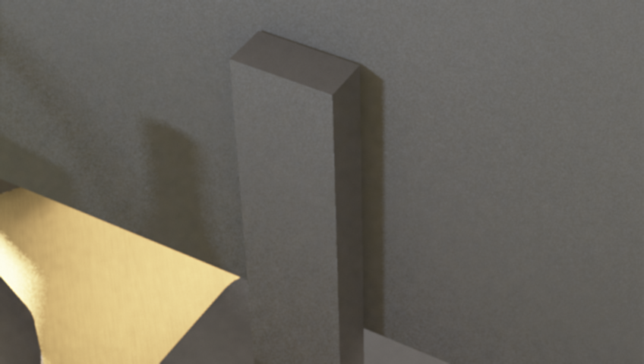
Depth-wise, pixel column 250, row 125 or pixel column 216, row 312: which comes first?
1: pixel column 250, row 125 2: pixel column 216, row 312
1
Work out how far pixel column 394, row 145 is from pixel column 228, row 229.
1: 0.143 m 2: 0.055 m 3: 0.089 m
1
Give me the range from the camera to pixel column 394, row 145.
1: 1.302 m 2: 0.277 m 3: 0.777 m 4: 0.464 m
3
